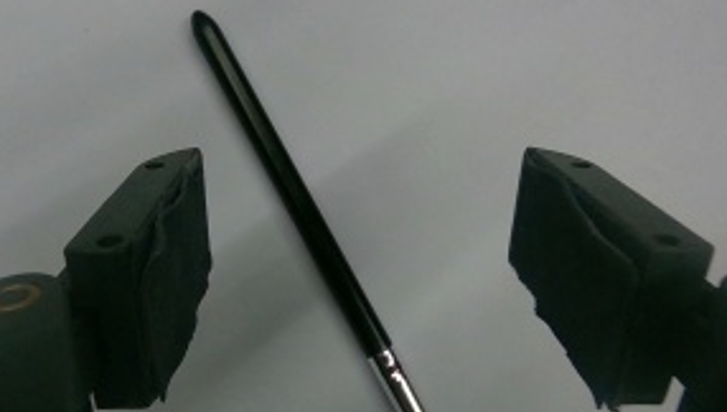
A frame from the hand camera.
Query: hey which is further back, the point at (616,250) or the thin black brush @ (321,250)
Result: The thin black brush @ (321,250).
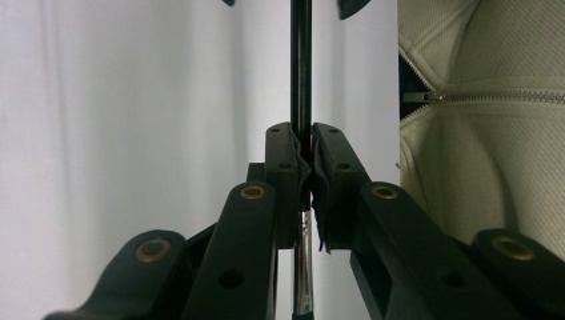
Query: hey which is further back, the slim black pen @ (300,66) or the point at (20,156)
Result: The point at (20,156).
